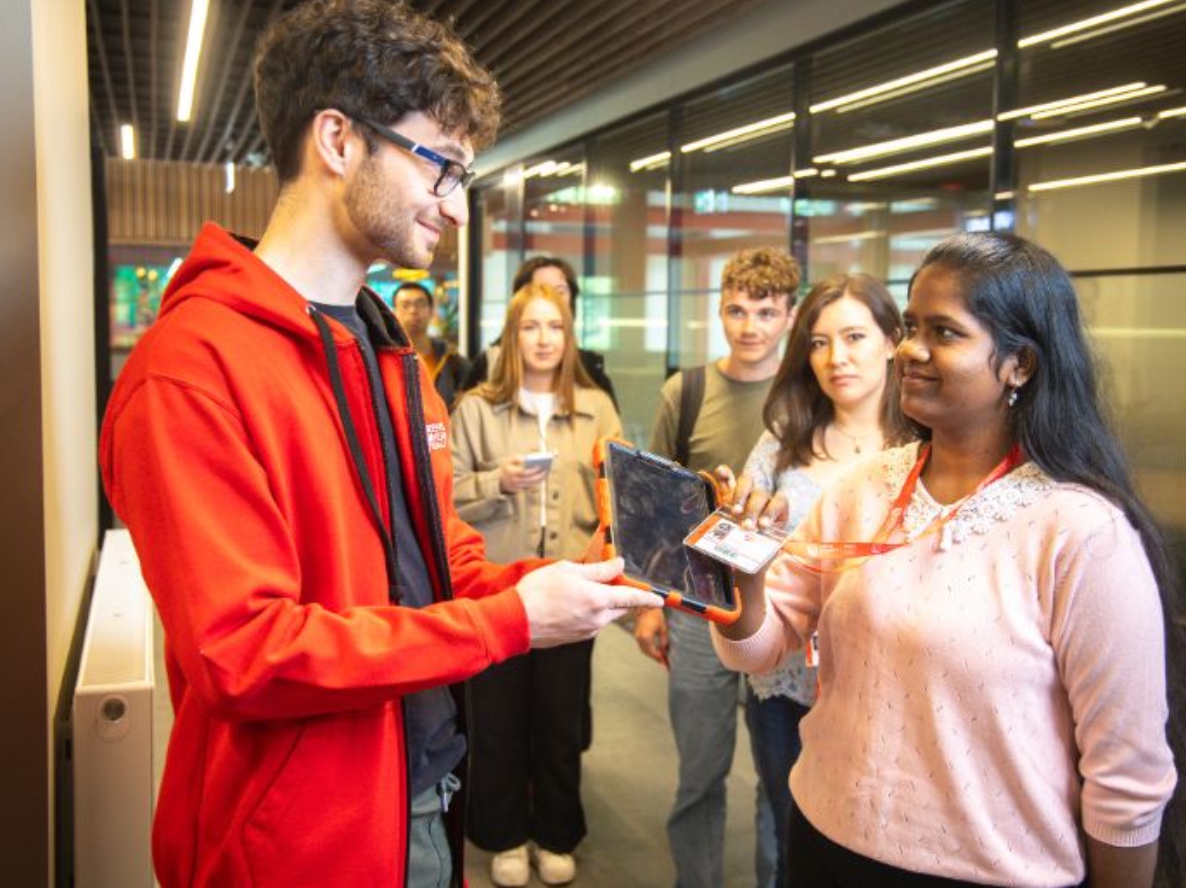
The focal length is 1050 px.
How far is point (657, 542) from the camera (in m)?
1.576
